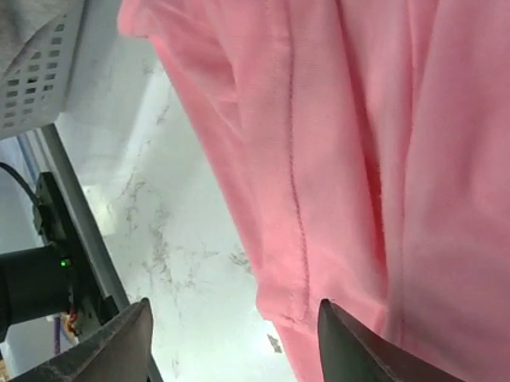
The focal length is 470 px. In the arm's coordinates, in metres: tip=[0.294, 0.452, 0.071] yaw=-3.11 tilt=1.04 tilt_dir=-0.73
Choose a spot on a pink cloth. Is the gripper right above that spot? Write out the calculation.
Pink cloth: pixel (408, 121)
Spot straight below the gripper: (328, 285)
Offset right in the image ≈ 0.035 m
Offset up in the image ≈ 0.059 m
Image right, in the arm's axes = (cos(yaw), sin(yaw)) = (cos(-3.11), sin(-3.11)) = (-1.000, -0.032)
Image up, in the arm's axes = (-sin(yaw), cos(yaw)) = (0.032, -1.000)
Move = offset right × image right + offset up × image up = 0.035 × (-1.000, -0.032) + 0.059 × (0.032, -1.000) = (-0.033, -0.060) m
New position = tip + move = (0.294, 0.452) + (-0.033, -0.060) = (0.261, 0.392) m
Distance to move = √((-0.033)² + (-0.060)²) = 0.068 m
Lined up (within 0.02 m)? 0.068 ≥ 0.02, so no
